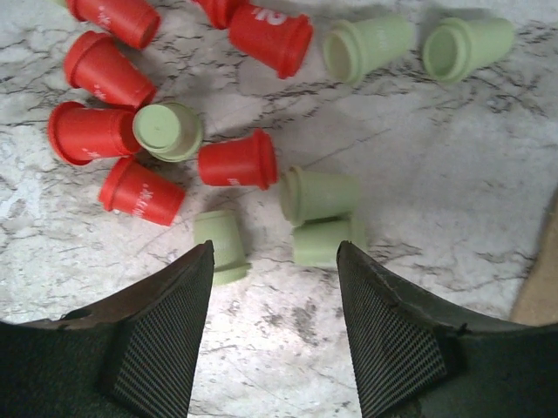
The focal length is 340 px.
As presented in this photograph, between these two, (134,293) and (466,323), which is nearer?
(466,323)

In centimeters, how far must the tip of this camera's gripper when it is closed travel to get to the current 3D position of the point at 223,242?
6.0

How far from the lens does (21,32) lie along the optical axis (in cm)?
20.9

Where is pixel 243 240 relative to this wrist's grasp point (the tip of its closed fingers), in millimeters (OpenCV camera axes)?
(-19, 2, 81)

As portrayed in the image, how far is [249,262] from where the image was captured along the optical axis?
23.2cm

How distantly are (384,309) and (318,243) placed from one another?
123mm

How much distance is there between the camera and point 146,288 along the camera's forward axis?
93mm

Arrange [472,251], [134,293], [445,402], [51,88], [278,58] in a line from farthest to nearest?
1. [472,251]
2. [51,88]
3. [278,58]
4. [134,293]
5. [445,402]

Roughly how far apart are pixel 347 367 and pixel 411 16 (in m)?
0.241

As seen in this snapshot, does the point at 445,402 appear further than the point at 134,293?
No

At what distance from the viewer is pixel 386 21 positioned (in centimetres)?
19.4

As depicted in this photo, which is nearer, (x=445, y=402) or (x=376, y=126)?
(x=445, y=402)

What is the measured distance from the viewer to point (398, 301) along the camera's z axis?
0.274 feet

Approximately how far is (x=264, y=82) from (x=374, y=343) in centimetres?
17.7

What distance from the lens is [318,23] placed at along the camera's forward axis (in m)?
0.217

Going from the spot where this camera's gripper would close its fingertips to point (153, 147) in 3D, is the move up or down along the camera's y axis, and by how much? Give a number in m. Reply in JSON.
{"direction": "up", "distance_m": 0.051}

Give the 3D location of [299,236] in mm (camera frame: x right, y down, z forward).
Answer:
(11, 15, 210)

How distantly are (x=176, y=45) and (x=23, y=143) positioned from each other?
0.381 feet

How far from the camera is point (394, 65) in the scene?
0.222 metres

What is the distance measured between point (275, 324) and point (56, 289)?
15.0cm

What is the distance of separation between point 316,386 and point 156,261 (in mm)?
143

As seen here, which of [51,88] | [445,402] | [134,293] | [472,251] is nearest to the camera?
[445,402]

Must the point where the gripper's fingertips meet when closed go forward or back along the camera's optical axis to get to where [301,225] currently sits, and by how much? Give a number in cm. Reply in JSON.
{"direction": "forward", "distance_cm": 5.6}

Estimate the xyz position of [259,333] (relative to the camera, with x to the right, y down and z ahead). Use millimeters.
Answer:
(-15, 86, 238)

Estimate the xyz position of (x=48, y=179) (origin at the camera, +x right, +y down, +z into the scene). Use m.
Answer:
(-0.151, -0.020, 0.219)

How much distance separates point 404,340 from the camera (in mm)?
71

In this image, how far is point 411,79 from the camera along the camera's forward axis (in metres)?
0.223
